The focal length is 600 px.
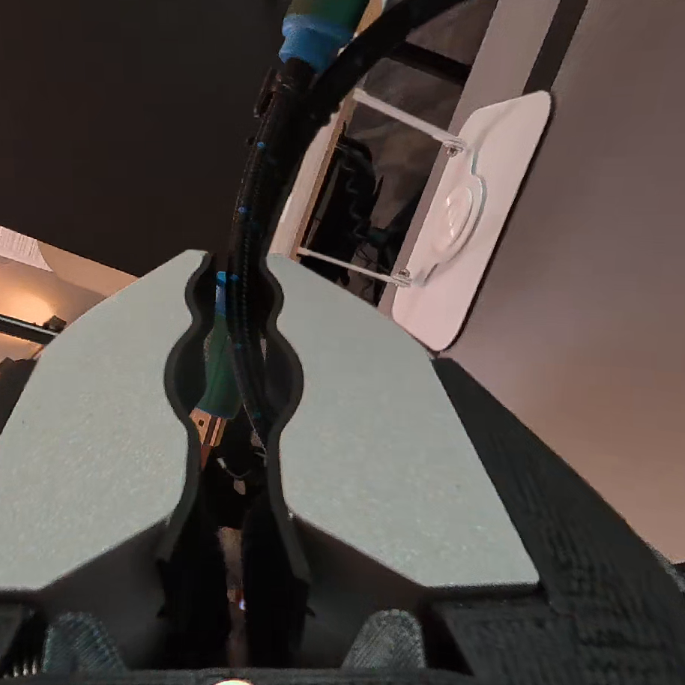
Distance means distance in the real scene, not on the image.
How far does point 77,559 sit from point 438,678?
3.8cm

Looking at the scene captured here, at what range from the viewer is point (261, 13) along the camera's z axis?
0.482 metres

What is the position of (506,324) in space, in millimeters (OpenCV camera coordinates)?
(111, -16, 465)

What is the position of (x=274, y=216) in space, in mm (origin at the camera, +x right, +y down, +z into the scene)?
(-15, -27, 122)

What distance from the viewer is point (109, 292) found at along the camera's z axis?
0.526 m

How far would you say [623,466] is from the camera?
33.0 cm

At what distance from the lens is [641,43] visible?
0.415m

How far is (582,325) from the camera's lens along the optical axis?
38.8 centimetres

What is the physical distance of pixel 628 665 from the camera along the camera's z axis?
0.210 feet

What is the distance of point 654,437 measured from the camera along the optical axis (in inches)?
12.52

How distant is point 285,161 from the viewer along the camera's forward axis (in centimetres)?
11.7

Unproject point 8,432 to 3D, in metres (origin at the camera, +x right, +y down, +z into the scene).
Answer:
(-0.046, 0.012, 0.076)

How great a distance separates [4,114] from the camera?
50.1 cm
